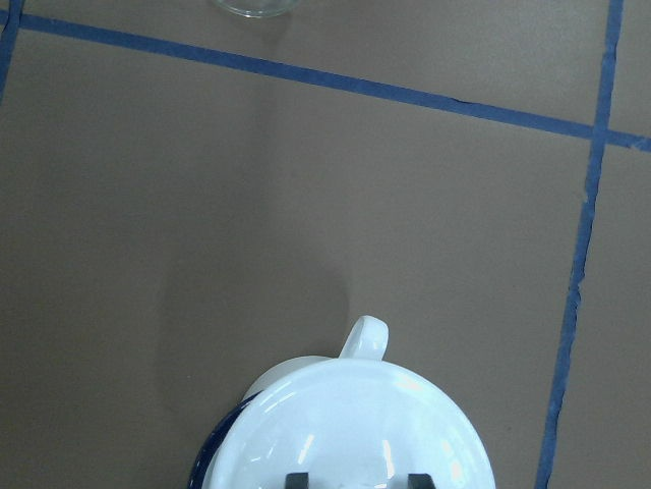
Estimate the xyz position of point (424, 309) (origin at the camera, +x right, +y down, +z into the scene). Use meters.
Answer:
(0.065, 0.041, 0.311)

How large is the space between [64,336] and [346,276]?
7.27 inches

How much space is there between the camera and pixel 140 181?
30.8cm

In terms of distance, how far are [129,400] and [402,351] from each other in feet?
0.583

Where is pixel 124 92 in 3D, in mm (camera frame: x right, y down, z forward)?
(-132, -102, 311)

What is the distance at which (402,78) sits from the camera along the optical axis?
12.51 inches

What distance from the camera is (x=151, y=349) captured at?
303mm

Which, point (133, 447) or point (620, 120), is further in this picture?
point (620, 120)

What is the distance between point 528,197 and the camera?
0.317 meters

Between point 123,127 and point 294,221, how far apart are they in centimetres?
12.8

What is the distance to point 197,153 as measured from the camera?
1.019 ft

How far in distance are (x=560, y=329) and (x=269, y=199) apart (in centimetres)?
21.2

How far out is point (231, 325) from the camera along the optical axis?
1.004ft

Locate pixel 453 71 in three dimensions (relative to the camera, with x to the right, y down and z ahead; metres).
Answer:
(0.086, -0.118, 0.319)

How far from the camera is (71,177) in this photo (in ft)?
1.005

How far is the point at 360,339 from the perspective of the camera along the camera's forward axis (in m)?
0.239

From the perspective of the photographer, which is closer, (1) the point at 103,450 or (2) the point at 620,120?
(1) the point at 103,450

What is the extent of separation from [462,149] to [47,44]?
28.4 centimetres

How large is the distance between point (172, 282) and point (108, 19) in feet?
0.590

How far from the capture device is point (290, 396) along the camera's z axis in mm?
189
